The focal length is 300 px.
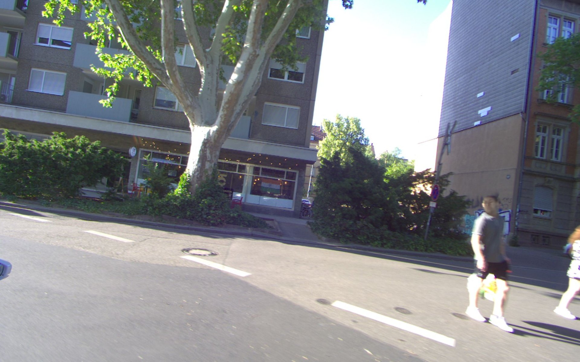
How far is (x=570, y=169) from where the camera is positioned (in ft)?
63.6

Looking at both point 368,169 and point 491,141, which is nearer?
point 368,169

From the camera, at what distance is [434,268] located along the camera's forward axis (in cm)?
820

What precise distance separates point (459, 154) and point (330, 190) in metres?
18.2

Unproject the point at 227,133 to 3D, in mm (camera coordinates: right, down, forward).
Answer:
(-2311, -1942, 10847)

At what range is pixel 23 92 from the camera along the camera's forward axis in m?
18.2

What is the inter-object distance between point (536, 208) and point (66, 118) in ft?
94.5

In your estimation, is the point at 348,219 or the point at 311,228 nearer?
the point at 348,219

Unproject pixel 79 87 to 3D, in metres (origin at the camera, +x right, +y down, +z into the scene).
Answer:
(-13.04, -6.00, 18.37)

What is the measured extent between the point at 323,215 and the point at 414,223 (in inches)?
136

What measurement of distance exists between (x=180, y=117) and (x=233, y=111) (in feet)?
31.8

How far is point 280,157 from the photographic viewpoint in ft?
56.0

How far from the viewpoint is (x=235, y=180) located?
84.6 feet

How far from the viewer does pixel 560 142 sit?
19.5 m

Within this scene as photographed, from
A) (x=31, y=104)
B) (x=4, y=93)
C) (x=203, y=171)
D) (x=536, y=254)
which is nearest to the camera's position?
(x=203, y=171)

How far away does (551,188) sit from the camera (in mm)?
19376

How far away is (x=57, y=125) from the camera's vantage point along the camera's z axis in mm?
17082

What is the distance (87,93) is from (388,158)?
6683 centimetres

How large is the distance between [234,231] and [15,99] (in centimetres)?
1844

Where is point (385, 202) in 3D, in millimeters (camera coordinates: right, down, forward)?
(3535, 498, 11168)

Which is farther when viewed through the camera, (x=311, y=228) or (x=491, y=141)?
(x=491, y=141)

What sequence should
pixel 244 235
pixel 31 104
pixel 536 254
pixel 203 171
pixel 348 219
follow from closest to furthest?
1. pixel 244 235
2. pixel 203 171
3. pixel 348 219
4. pixel 536 254
5. pixel 31 104

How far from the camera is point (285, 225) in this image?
43.4ft
